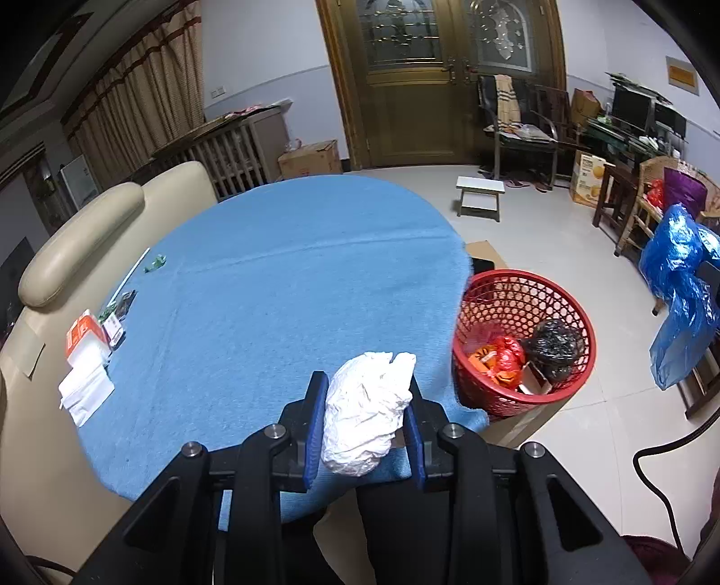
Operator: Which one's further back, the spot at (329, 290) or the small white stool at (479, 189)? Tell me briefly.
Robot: The more distant is the small white stool at (479, 189).
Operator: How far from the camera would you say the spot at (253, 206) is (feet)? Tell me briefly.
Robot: Looks like 2.2 ft.
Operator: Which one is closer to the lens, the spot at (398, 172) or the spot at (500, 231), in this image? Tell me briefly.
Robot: The spot at (500, 231) sits closer.
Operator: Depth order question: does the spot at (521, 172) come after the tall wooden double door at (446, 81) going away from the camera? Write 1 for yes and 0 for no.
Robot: 1
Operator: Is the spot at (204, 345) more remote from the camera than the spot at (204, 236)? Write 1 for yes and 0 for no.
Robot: 0
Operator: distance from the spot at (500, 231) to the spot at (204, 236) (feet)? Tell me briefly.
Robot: About 4.9 ft, straight-line.
